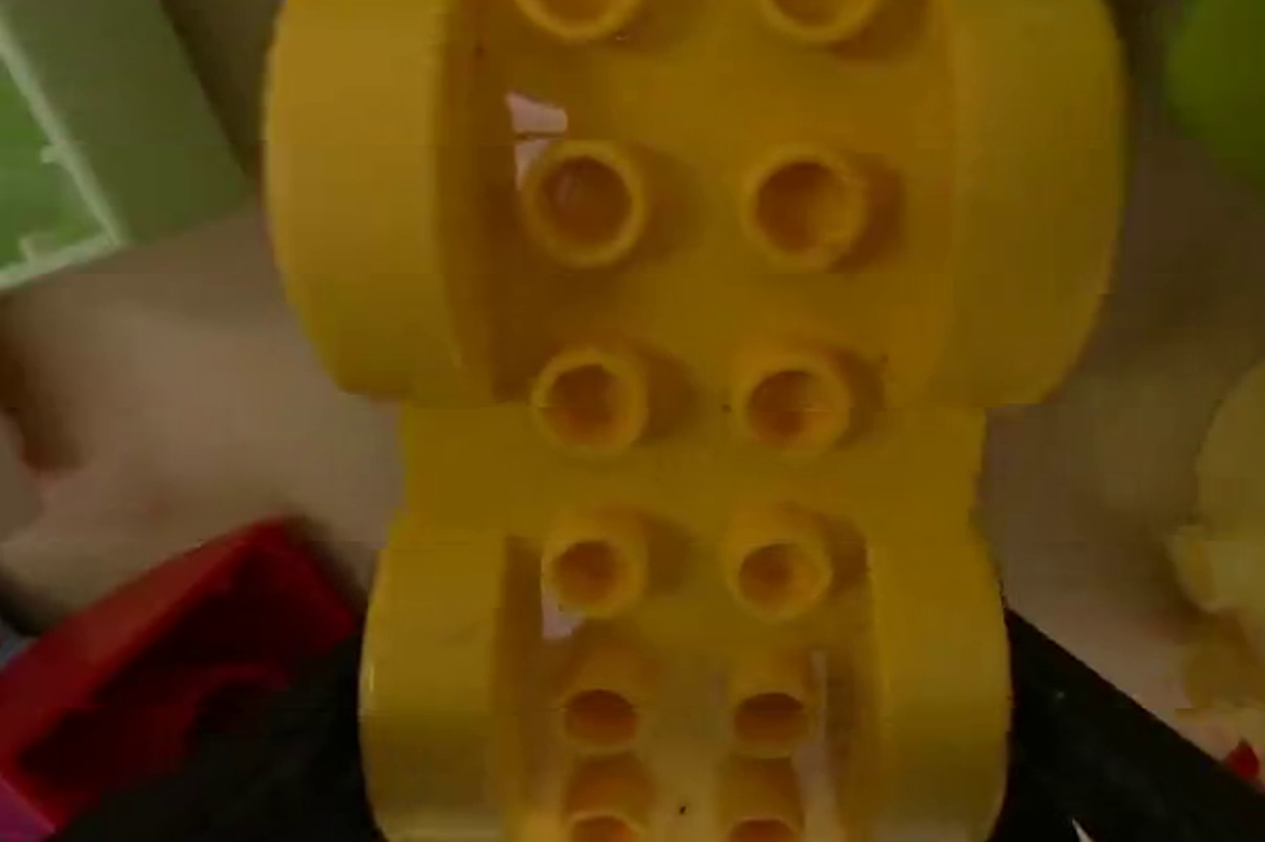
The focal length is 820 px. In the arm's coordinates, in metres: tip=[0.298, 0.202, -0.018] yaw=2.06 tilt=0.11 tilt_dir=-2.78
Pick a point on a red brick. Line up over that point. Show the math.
Red brick: pixel (178, 663)
Spot straight below the gripper: (691, 644)
Gap right in the image ≈ -0.057 m
Gap up in the image ≈ 0.002 m
Image right, in the arm's axes = (cos(yaw), sin(yaw)) = (cos(2.06), sin(2.06)) = (-0.470, 0.883)
Image up, in the arm's axes = (-sin(yaw), cos(yaw)) = (-0.883, -0.470)
Move = gap right × image right + gap up × image up = -0.057 × (-0.470, 0.883) + 0.002 × (-0.883, -0.470) = (0.025, -0.051) m
New position = tip + move = (0.298, 0.202) + (0.025, -0.051) = (0.323, 0.151) m
Length of the move = √(0.025² + (-0.051)²) = 0.057 m
Already lined up (within 0.02 m)? 0.057 ≥ 0.02, so no
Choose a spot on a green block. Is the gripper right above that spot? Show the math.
Green block: pixel (107, 72)
Spot straight below the gripper: (691, 644)
Gap right in the image ≈ -0.047 m
Gap up in the image ≈ 0.063 m
Image right, in the arm's axes = (cos(yaw), sin(yaw)) = (cos(2.06), sin(2.06)) = (-0.470, 0.883)
Image up, in the arm's axes = (-sin(yaw), cos(yaw)) = (-0.883, -0.470)
Move = gap right × image right + gap up × image up = -0.047 × (-0.470, 0.883) + 0.063 × (-0.883, -0.470) = (-0.034, -0.071) m
New position = tip + move = (0.298, 0.202) + (-0.034, -0.071) = (0.264, 0.131) m
Length of the move = √((-0.034)² + (-0.071)²) = 0.079 m
Lined up (within 0.02 m)? 0.079 ≥ 0.02, so no
